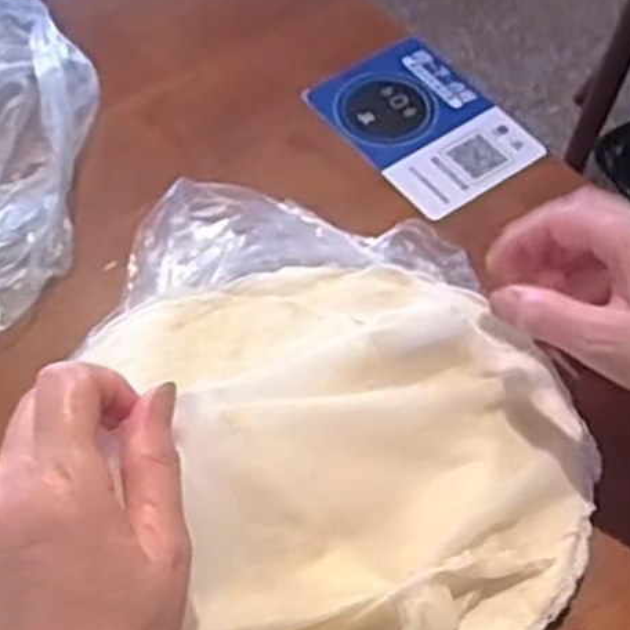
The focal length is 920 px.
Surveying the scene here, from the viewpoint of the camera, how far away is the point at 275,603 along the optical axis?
0.342 meters

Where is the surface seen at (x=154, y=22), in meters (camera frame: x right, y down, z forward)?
(-0.101, -0.180, 0.630)

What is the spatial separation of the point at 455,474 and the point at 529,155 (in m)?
0.229

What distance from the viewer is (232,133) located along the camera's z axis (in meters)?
0.571

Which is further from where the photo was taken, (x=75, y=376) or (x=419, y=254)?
(x=419, y=254)

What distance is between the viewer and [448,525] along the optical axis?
1.270 ft

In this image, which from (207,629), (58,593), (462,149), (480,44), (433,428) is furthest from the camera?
(480,44)

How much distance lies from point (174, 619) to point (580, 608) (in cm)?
19.0

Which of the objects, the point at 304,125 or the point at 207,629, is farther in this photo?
the point at 304,125

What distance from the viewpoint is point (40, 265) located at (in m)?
0.490

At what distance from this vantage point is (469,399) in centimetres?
42.1

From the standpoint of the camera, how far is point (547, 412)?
432 mm

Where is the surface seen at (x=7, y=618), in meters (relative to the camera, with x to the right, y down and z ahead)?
(-0.096, 0.095, 0.278)

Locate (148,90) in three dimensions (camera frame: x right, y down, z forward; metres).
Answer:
(-0.100, -0.131, 0.593)

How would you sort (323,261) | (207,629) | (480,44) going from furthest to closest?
1. (480,44)
2. (323,261)
3. (207,629)

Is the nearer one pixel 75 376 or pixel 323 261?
pixel 75 376

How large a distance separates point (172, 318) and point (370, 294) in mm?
101

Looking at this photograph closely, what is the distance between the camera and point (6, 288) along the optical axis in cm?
48.1

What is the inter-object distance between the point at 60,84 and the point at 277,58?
13.8 centimetres

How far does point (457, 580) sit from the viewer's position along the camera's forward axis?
364 millimetres

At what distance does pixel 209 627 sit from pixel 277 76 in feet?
1.235

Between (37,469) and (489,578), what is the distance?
192 mm

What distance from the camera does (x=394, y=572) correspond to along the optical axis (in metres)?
0.372
